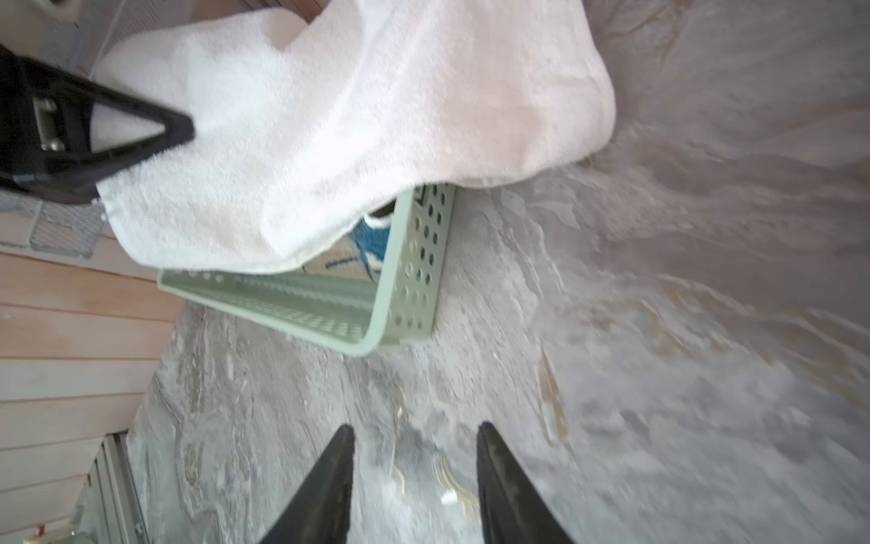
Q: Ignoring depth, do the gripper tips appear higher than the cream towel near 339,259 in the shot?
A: no
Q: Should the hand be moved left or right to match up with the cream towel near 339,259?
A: left
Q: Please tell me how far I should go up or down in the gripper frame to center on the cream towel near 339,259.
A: down by 33 millimeters
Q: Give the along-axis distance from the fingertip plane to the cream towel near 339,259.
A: 190 millimeters
